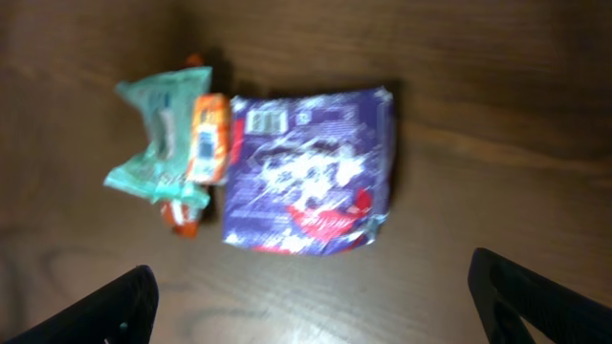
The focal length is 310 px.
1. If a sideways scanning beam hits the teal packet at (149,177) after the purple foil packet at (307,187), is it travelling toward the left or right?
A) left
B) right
A
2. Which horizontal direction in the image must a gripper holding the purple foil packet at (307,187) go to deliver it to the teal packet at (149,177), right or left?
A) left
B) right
A
